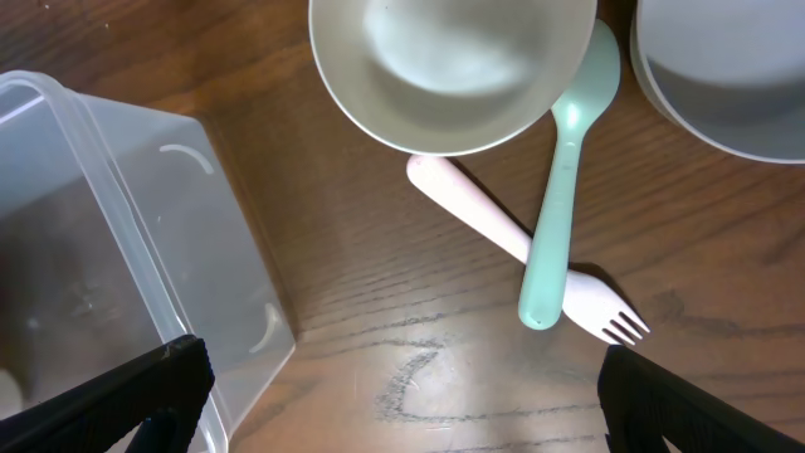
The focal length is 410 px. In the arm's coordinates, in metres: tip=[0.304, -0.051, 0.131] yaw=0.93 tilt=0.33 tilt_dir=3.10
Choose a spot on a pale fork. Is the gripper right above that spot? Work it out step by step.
Pale fork: at (468, 206)
Going straight down, the gripper lands at: (447, 247)
Offset right in the image: about 0.011 m
Offset up in the image: about 0.023 m
Image right, in the arm's axes = (cos(yaw), sin(yaw)) = (cos(0.93), sin(0.93)) = (0.598, 0.802)
Image up, in the arm's axes = (-sin(yaw), cos(yaw)) = (-0.802, 0.598)
Move = offset right * image right + offset up * image up = 0.011 * (0.598, 0.802) + 0.023 * (-0.802, 0.598) = (-0.012, 0.023) m
New position = tip + move = (0.304, -0.051) + (-0.012, 0.023) = (0.292, -0.028) m
Length of the move = sqrt((-0.012)^2 + 0.023^2) = 0.026 m
Lined up (within 0.02 m)? 0.026 >= 0.02, so no
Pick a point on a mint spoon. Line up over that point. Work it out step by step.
Mint spoon: at (562, 189)
Going straight down, the gripper lands at: (447, 247)
Offset right in the image: about 0.059 m
Offset up in the image: about 0.034 m
Image right, in the arm's axes = (cos(yaw), sin(yaw)) = (cos(0.93), sin(0.93)) = (0.598, 0.802)
Image up, in the arm's axes = (-sin(yaw), cos(yaw)) = (-0.802, 0.598)
Move = offset right * image right + offset up * image up = 0.059 * (0.598, 0.802) + 0.034 * (-0.802, 0.598) = (0.008, 0.068) m
New position = tip + move = (0.304, -0.051) + (0.008, 0.068) = (0.312, 0.017) m
Length of the move = sqrt(0.008^2 + 0.068^2) = 0.068 m
Lined up before moving (within 0.02 m)? 0.068 >= 0.02, so no
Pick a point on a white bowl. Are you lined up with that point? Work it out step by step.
White bowl: at (454, 63)
Going straight down, the gripper lands at: (447, 247)
Offset right in the image: about 0.002 m
Offset up in the image: about 0.099 m
Image right, in the arm's axes = (cos(yaw), sin(yaw)) = (cos(0.93), sin(0.93)) = (0.598, 0.802)
Image up, in the arm's axes = (-sin(yaw), cos(yaw)) = (-0.802, 0.598)
Move = offset right * image right + offset up * image up = 0.002 * (0.598, 0.802) + 0.099 * (-0.802, 0.598) = (-0.078, 0.061) m
New position = tip + move = (0.304, -0.051) + (-0.078, 0.061) = (0.226, 0.010) m
Length of the move = sqrt((-0.078)^2 + 0.061^2) = 0.099 m
Lined up (within 0.02 m)? 0.099 >= 0.02, so no
